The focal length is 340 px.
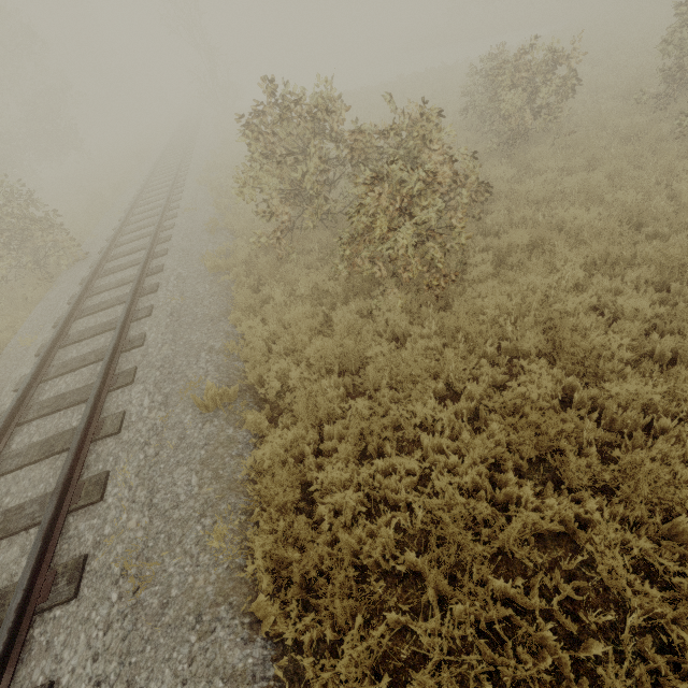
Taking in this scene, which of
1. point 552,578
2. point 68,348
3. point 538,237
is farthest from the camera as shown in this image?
point 68,348

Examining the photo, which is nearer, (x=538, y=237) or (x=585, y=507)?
(x=585, y=507)

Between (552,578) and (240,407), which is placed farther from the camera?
(240,407)

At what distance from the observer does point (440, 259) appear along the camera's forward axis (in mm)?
5492

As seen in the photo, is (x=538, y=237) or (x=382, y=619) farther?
(x=538, y=237)

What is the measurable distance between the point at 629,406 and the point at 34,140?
3427 centimetres

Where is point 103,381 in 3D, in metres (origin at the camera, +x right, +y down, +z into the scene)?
(-4.05, 0.63, 5.80)

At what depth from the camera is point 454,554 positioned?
3311mm

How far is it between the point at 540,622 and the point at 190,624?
124 inches

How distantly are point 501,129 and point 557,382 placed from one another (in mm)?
9170

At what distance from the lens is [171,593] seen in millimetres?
3447

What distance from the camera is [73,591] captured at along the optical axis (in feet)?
11.4

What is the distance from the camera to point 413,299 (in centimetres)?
614

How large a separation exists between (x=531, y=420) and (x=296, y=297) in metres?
5.22

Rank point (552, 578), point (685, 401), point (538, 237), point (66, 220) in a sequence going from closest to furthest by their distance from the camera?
point (552, 578)
point (685, 401)
point (538, 237)
point (66, 220)

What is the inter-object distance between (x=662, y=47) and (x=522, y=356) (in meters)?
10.1

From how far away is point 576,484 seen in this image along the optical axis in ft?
12.5

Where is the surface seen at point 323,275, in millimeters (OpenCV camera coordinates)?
(-428, -1394, 7027)

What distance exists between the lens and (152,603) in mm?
3424

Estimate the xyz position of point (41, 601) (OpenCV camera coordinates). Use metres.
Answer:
(-3.06, 2.60, 3.47)

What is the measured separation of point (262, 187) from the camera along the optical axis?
7594 mm

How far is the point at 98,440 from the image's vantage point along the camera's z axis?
5008mm
